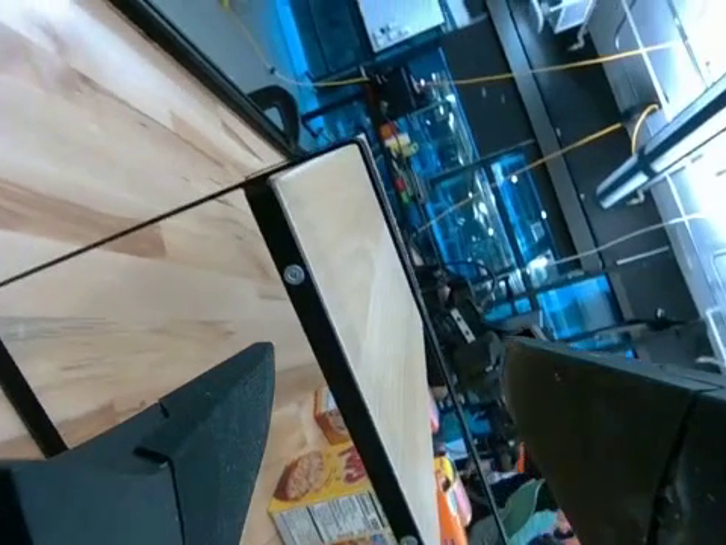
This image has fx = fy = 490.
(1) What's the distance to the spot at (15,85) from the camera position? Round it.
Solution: about 0.3 m
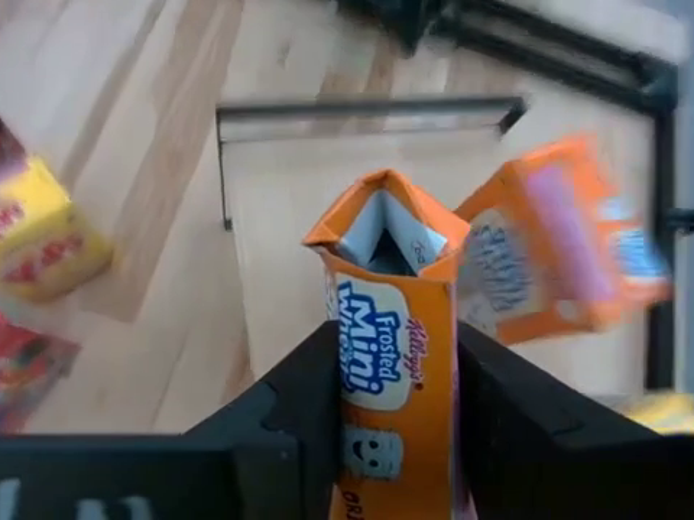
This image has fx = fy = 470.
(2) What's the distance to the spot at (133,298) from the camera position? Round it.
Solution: about 0.4 m
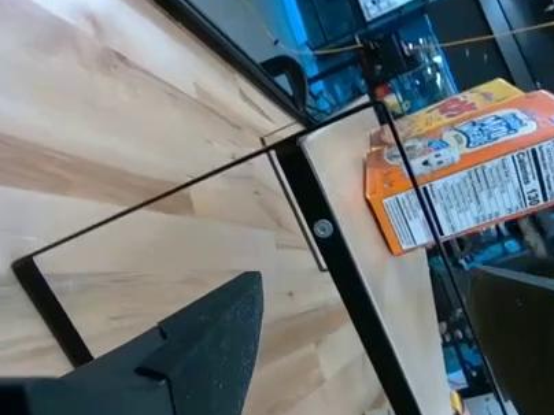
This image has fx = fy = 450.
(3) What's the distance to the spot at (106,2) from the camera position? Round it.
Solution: about 0.4 m
